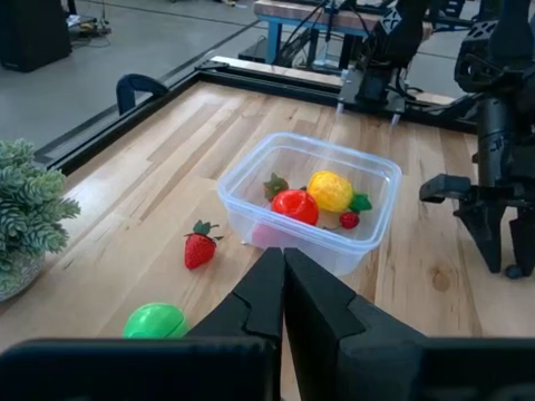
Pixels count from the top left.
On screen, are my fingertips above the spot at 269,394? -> Yes.
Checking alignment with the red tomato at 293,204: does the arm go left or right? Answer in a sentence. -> To reach the red tomato at 293,204, the hand has to go right.
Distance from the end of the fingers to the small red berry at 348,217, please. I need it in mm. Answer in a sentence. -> The small red berry at 348,217 sits 329mm from the gripper's fingertips.
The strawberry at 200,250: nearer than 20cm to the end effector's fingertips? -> no
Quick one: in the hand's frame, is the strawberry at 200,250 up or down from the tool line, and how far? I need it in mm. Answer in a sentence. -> The up/down move of the end effector in its own frame that lines it up with the strawberry at 200,250 is 113mm down.
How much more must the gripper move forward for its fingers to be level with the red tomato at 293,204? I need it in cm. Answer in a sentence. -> The approach depth from the fingertips to the red tomato at 293,204 is about 27.1cm.
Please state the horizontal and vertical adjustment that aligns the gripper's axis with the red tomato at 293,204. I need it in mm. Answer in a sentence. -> Aligning the claw with the red tomato at 293,204 in the tool frame takes 30mm right and 78mm down.
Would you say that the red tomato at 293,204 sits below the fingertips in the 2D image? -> No.
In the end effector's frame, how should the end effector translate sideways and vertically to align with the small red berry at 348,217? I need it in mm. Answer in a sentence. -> Aligning the claw with the small red berry at 348,217 in the gripper's frame takes 97mm right and 104mm down.
